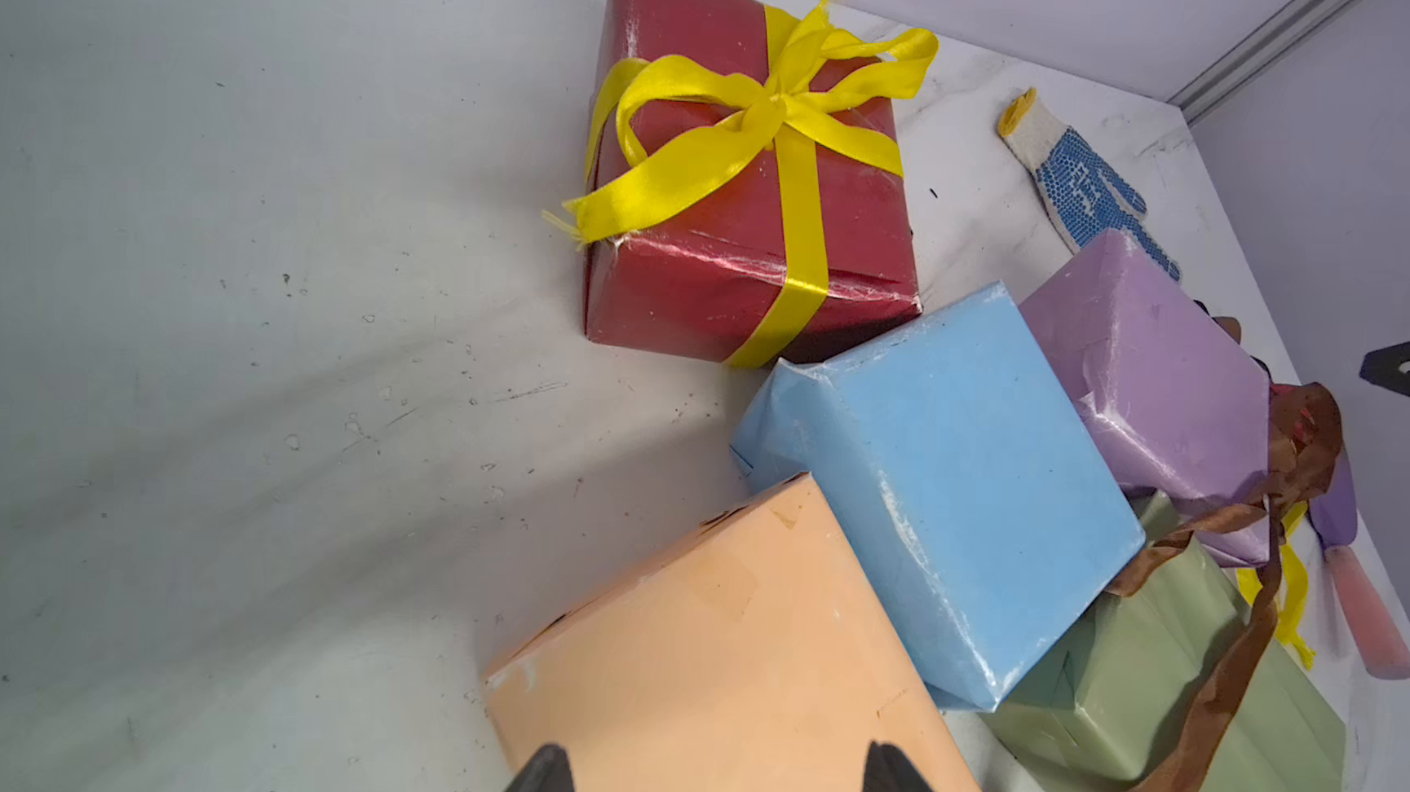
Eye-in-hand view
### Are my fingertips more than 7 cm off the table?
Yes.

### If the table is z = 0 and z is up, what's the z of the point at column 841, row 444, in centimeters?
Around 7.4 cm.

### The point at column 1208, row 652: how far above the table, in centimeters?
Around 6.7 cm.

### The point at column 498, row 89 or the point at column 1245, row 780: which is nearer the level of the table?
The point at column 498, row 89.

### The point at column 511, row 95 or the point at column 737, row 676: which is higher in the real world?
The point at column 737, row 676.

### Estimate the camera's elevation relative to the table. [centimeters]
Around 23.1 cm.

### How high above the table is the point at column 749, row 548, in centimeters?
Around 6.4 cm.

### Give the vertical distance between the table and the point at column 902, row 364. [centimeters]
Around 8.0 cm.

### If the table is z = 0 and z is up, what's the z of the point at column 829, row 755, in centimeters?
Around 6.4 cm.

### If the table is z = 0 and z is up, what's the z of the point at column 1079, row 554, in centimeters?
Around 7.8 cm.

